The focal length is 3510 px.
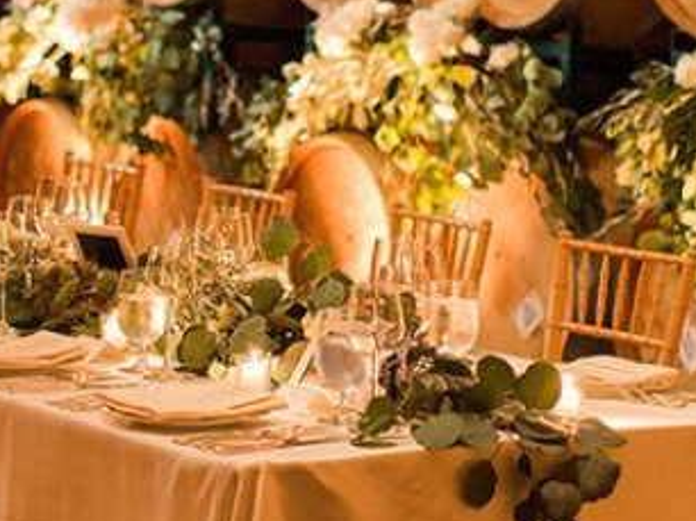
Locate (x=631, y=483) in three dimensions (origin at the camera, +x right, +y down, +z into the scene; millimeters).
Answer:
(403, 317, 5008)

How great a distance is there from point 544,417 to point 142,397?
0.59 meters

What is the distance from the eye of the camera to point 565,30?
860 centimetres

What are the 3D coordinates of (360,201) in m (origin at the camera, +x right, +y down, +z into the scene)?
(0.03, -0.15, 9.02)

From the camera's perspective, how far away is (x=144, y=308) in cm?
549

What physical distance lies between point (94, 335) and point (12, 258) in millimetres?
241

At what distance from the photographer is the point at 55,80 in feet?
35.4

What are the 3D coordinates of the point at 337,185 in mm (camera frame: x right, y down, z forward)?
(-27, -194, 9095)

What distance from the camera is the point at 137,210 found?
363 inches

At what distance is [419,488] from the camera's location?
4706 millimetres

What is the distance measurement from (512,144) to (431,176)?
33 cm

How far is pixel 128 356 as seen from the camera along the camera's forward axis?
230 inches

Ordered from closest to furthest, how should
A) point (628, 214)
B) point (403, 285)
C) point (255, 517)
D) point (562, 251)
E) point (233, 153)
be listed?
1. point (255, 517)
2. point (403, 285)
3. point (562, 251)
4. point (628, 214)
5. point (233, 153)

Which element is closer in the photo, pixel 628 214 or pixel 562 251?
pixel 562 251

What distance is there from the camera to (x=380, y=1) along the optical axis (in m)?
9.04

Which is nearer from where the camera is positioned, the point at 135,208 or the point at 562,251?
the point at 562,251

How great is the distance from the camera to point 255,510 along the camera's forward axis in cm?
451

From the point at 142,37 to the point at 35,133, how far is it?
87cm

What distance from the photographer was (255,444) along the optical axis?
474 centimetres

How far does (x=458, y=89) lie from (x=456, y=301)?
361 centimetres

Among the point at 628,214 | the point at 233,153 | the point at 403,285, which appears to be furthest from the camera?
the point at 233,153

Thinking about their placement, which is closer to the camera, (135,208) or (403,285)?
(403,285)

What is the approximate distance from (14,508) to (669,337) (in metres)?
1.53
